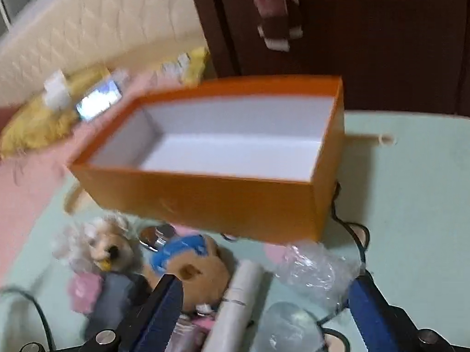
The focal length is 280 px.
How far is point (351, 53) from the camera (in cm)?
65.1
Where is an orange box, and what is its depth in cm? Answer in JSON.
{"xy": [241, 156], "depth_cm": 26.9}
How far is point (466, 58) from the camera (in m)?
0.537
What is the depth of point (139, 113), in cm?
28.6
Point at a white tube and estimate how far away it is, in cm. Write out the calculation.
Position in the image: (220, 349)
Opposite edges: (215, 320), (245, 330)
Apparent span = √((245 − 215)² + (330 − 320)²) = 32 px
Physical span ≈ 1.7 cm
Depth = focal length × physical span / apparent span = 280 × 1.7 / 32 = 14.9 cm
